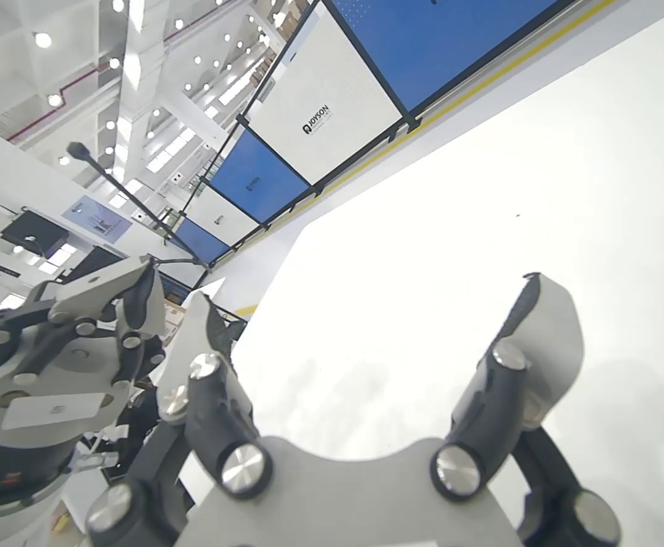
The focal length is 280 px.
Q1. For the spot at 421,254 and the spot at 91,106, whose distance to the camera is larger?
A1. the spot at 91,106

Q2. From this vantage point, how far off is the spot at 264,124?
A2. 2.42 m

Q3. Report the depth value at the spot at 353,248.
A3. 0.47 m

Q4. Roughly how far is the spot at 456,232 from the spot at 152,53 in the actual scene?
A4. 5.91 m

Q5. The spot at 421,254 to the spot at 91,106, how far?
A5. 5.93 m

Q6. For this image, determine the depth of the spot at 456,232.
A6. 0.30 m

